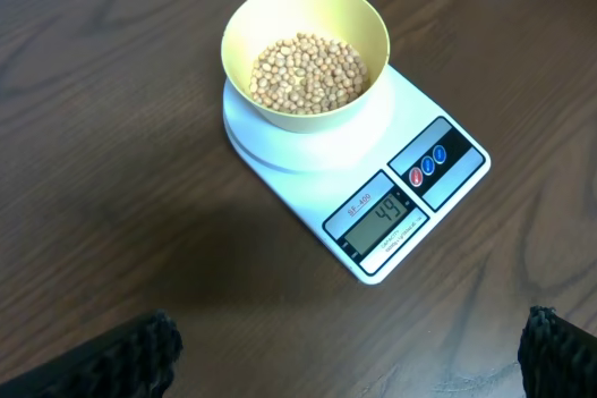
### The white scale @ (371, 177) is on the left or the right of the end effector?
Right

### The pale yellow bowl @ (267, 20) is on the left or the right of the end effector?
Left

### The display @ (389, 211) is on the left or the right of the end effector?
Right

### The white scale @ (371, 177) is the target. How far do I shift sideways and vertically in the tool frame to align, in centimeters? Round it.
Right by 1 cm, down by 4 cm

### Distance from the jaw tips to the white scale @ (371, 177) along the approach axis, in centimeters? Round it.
20 cm

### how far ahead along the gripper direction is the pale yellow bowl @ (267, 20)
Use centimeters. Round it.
25 cm

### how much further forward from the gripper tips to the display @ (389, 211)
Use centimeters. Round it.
19 cm

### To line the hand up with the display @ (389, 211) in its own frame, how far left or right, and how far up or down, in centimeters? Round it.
Right by 3 cm, down by 6 cm

